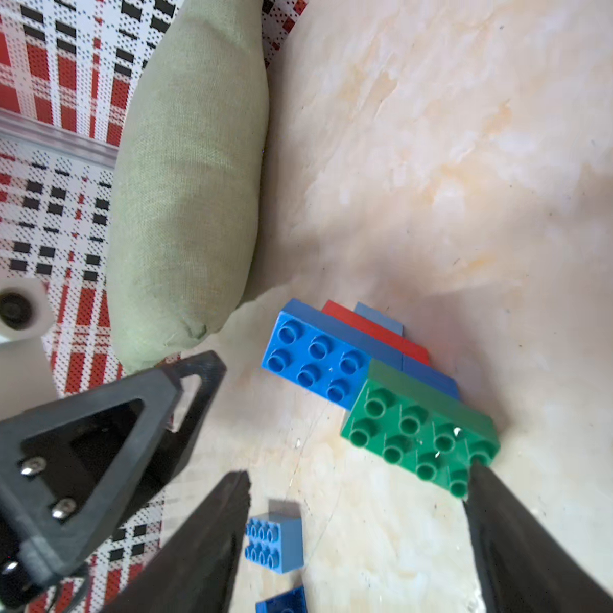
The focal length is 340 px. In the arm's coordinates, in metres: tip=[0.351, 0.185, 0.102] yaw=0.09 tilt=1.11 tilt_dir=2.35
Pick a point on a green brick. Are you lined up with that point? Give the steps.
Green brick: pixel (422, 435)
Where the gripper would land if lowered straight down: (526, 468)
Error right in the image ≈ -0.024 m
Error up in the image ≈ 0.013 m
Image right, in the arm's axes = (cos(yaw), sin(yaw)) = (cos(0.09), sin(0.09)) = (0.996, 0.090)
Image up, in the arm's axes = (-sin(yaw), cos(yaw)) = (-0.090, 0.996)
Move = error right × image right + error up × image up = -0.024 × (0.996, 0.090) + 0.013 × (-0.090, 0.996) = (-0.025, 0.011) m
New position = tip + move = (0.351, 0.185) + (-0.025, 0.011) = (0.326, 0.196) m
Length of the move = √((-0.025)² + 0.011²) = 0.027 m
Lined up (within 0.02 m)? 0.027 ≥ 0.02, so no
